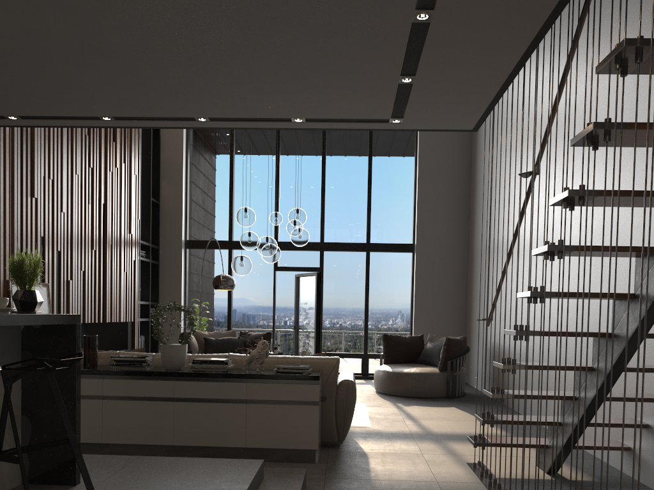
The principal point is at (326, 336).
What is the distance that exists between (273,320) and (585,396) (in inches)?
325

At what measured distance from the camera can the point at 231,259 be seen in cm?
1044

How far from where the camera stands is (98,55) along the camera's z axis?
3233 mm

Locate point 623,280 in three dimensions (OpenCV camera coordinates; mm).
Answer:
(2340, -439, 4419)

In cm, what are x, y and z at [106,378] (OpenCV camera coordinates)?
(-176, 34, 446)

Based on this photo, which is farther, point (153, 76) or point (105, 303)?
point (105, 303)

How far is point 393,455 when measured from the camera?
471 centimetres

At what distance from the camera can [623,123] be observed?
7.52ft

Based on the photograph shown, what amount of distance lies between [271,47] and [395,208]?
7.52 metres

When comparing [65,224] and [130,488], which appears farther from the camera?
[65,224]

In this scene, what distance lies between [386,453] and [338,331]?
19.2 feet

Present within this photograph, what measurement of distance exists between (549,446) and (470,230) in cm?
649

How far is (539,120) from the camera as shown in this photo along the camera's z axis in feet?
21.2

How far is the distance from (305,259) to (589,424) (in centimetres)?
718

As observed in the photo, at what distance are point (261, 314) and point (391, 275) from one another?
2.56 meters

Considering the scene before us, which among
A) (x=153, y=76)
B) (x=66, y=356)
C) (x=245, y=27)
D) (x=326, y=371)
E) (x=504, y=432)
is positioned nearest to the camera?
(x=66, y=356)

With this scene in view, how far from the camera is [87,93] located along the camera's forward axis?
3798 mm

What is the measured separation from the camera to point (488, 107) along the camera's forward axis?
3.90m

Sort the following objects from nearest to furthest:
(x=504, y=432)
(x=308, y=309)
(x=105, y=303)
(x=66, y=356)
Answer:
1. (x=66, y=356)
2. (x=504, y=432)
3. (x=105, y=303)
4. (x=308, y=309)

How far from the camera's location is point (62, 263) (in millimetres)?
6494

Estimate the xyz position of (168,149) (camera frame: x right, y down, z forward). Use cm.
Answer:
(-291, -342, 1024)

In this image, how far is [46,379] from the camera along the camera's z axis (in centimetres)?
295

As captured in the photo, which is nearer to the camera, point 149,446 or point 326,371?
point 149,446
